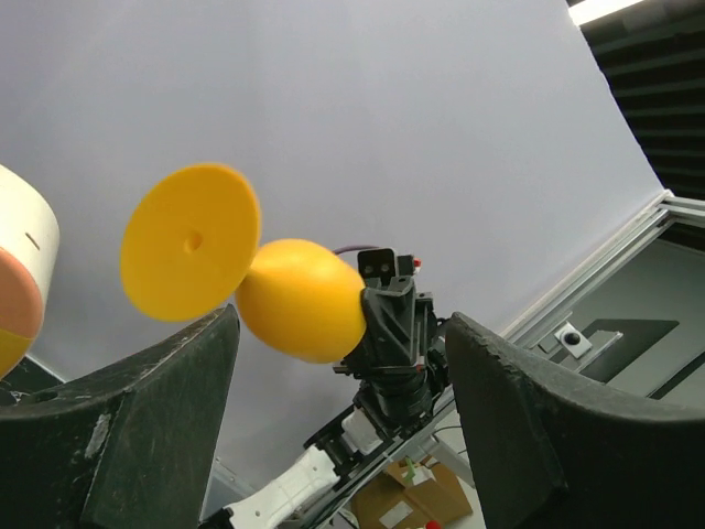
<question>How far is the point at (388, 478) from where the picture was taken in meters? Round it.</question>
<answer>2.73 meters</answer>
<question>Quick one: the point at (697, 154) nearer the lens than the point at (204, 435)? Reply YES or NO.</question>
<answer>NO</answer>
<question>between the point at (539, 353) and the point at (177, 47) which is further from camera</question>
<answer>The point at (539, 353)</answer>
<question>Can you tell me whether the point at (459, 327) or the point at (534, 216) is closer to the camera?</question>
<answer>The point at (459, 327)</answer>
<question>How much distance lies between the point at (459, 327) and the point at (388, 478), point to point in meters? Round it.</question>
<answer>2.93 meters</answer>
